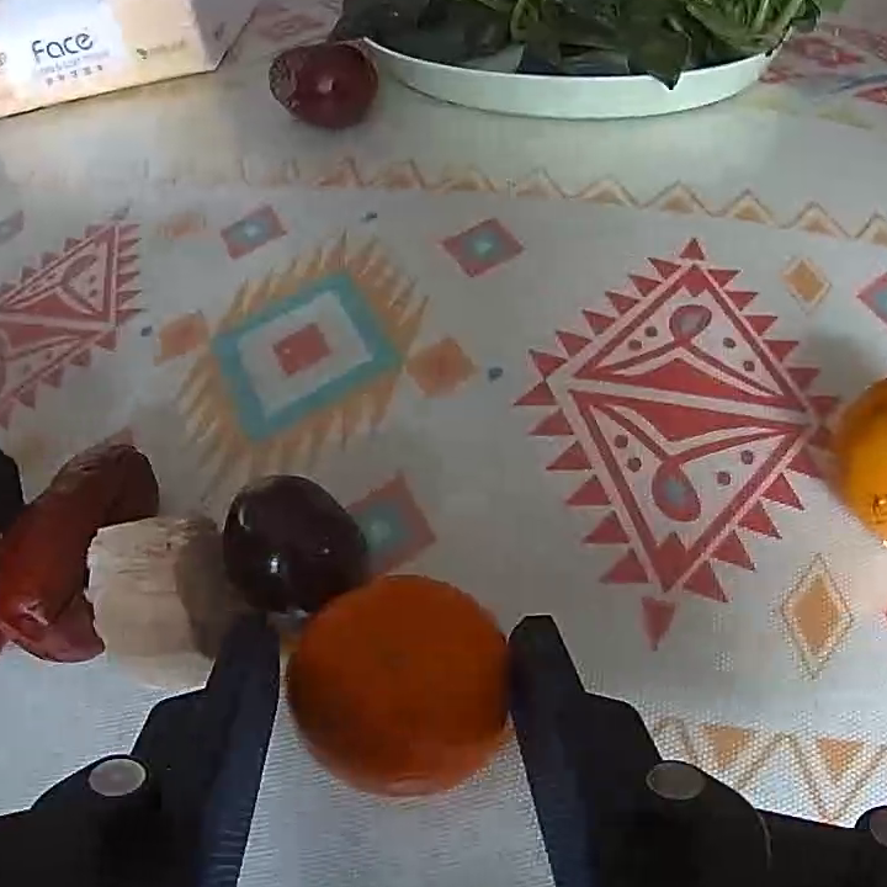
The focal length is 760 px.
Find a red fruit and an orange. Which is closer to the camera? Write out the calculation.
Red fruit: pixel (325, 84), depth: about 23.4 cm
Orange: pixel (400, 668), depth: about 10.4 cm
Compare the depths: 10.4 < 23.4
Closer to the camera: orange
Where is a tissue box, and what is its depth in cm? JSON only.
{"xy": [121, 17], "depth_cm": 28.2}
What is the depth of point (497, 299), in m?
0.187
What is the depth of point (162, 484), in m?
0.169
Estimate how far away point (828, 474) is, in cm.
14.0
